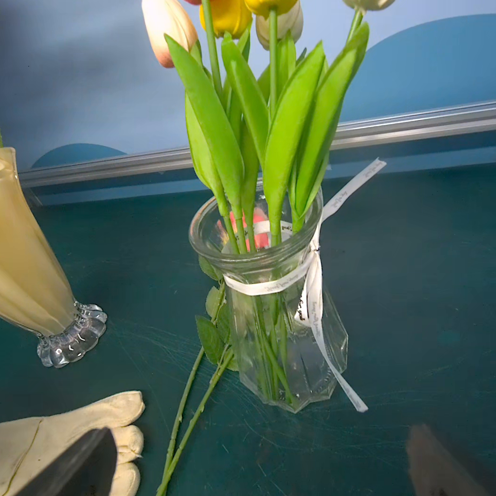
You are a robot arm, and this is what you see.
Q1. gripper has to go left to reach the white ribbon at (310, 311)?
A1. no

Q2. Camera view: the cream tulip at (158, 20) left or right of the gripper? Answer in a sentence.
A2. The lateral correction needed for the cream tulip at (158, 20) is to the left.

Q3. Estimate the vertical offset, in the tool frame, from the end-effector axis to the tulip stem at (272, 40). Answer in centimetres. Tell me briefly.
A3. Go 11.6 cm up.

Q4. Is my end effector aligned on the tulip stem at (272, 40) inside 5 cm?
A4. no

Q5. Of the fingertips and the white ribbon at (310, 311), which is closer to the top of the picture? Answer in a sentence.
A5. The white ribbon at (310, 311) is nearer the top of the picture than the fingertips.

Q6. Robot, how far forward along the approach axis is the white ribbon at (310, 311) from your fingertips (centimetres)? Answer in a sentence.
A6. The approach-axis offset between the TCP and the white ribbon at (310, 311) is 13.3 cm.

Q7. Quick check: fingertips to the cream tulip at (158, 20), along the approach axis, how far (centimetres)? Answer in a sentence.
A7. Depth-wise, along the approach, the cream tulip at (158, 20) lies in front of the fingers by 20.6 cm.

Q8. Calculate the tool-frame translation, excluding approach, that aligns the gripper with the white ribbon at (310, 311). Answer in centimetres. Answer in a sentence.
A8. It's 3.9 cm to the right and 4.1 cm down in the gripper's frame.

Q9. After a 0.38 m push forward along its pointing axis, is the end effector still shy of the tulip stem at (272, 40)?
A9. no

